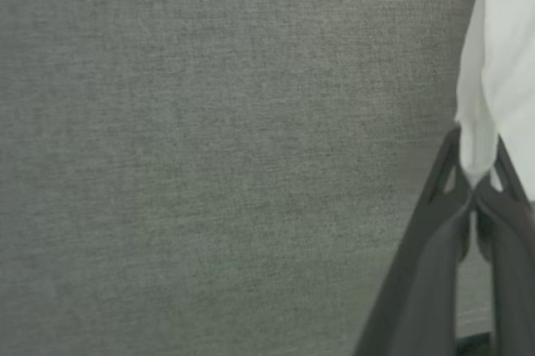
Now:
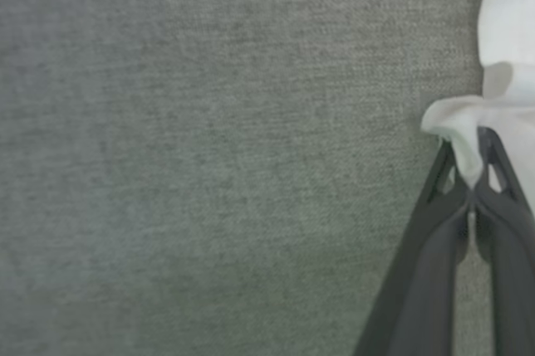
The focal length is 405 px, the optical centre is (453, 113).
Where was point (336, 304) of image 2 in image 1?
[391, 174]
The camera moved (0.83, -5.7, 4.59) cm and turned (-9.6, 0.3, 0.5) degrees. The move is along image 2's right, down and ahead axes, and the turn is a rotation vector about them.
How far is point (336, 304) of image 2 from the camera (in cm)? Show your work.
In image 1: (391, 174)
Lens distortion: small
Corrected for the turn = (391, 174) rotated by (9.6, -0.3, -0.5) degrees = (390, 106)
Shift in y = 106 - 304 = -198 px
Pixels from centre = 106 - 113 = -7 px
Depth = (focal length * move down - pixels from centre * move ahead) / shift = (405 * (-5.7) - (-7) * 4.59) / (-198) = (-2308.5 - (-32.13)) / (-198) = -2276.37 / (-198) = 11.5 cm
